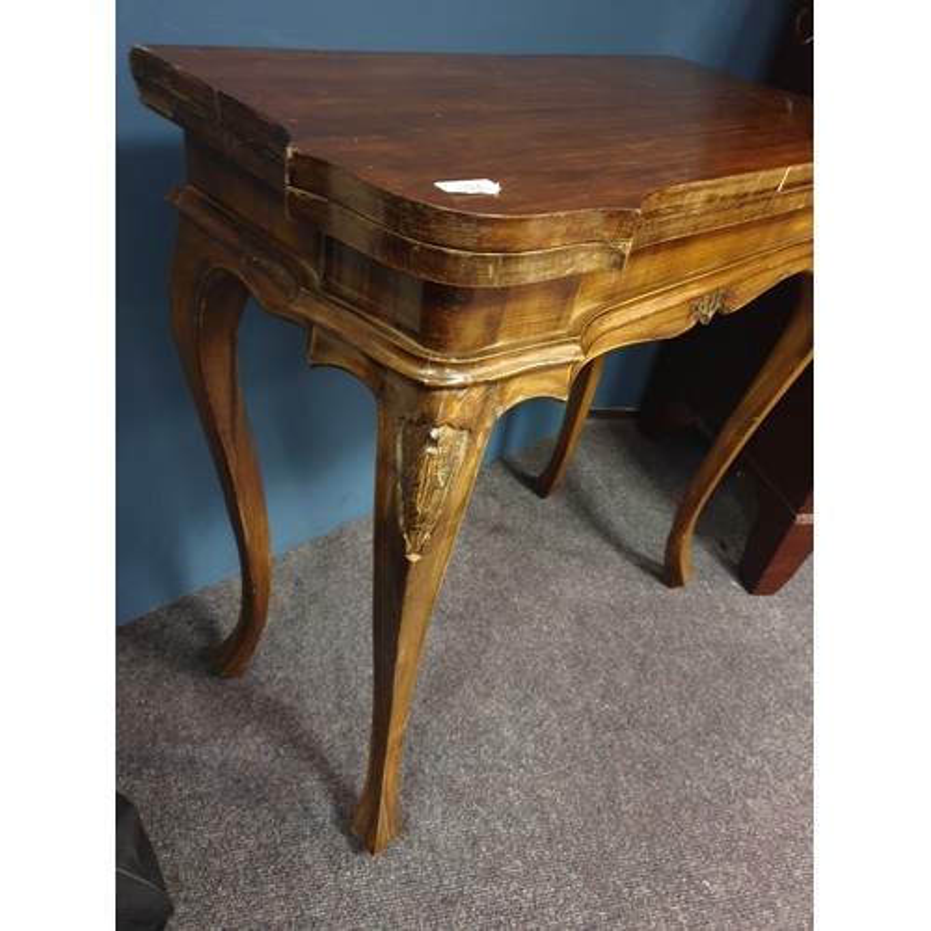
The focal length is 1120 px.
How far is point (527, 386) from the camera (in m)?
1.169
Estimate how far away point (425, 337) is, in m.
1.086
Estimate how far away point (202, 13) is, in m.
1.418
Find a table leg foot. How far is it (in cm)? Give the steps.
Location: (412, 566)
Edges: (371, 850), (438, 391)
Span in pixels = √((438 − 371)² + (850 − 391)²) = 464 px
Actual span ≈ 48.9 cm
Distance from the camera = focal length × actual span ÷ span in pixels = 1120 × 48.9 ÷ 464 = 118.0 cm
